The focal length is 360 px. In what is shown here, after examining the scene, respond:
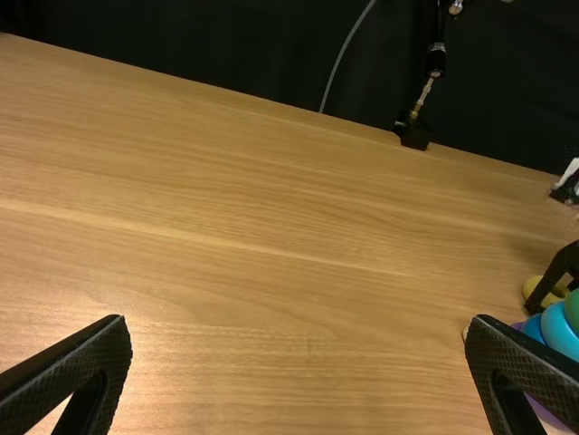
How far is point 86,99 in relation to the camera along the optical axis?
1.415 ft

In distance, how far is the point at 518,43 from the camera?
63.5 centimetres

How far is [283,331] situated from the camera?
0.843 feet

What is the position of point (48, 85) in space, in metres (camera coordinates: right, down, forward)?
(-0.301, -0.160, 0.431)

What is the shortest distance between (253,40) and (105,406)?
2.051 feet

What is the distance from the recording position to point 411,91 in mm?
652

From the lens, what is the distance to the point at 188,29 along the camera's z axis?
58.6 cm

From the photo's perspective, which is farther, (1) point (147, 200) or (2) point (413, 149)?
(2) point (413, 149)

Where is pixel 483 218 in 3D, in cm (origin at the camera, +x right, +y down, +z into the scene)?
(25.6, 0.4, 47.2)

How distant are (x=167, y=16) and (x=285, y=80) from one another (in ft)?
0.714

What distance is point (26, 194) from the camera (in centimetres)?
29.0

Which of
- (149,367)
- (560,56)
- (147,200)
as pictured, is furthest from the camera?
(560,56)

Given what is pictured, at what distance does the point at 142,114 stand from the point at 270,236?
24.5 cm

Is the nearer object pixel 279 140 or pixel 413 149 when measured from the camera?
pixel 279 140

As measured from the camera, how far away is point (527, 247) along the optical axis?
44.4cm

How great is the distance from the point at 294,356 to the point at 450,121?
0.642 m

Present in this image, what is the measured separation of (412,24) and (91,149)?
531mm

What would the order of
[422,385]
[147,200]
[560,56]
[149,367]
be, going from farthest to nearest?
[560,56]
[147,200]
[422,385]
[149,367]

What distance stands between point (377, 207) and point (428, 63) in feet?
0.997

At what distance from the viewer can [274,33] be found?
23.31 inches

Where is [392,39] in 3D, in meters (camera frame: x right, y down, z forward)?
(0.170, -0.301, 0.601)

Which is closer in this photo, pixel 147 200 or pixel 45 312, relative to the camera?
pixel 45 312

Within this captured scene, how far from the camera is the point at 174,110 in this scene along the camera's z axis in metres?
0.470
